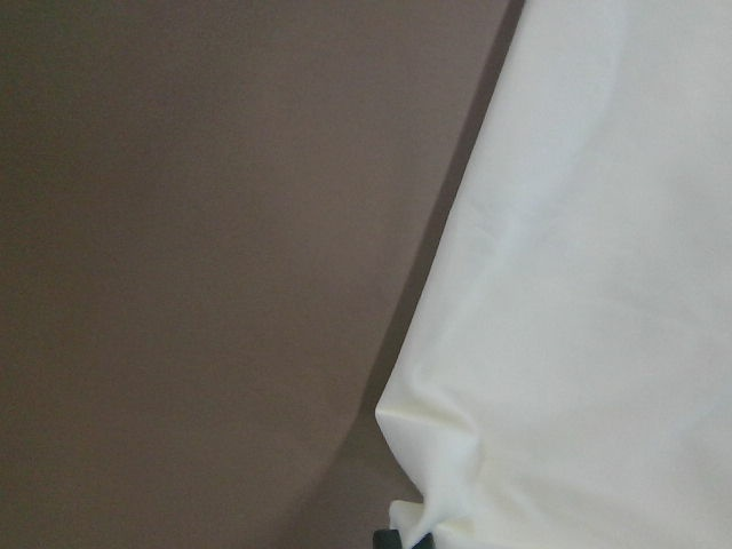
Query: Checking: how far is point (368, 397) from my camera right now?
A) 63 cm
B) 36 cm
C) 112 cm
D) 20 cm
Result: D) 20 cm
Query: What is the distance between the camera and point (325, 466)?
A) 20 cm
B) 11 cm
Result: A) 20 cm
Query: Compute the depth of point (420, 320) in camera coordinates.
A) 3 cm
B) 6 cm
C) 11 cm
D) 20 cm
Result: D) 20 cm
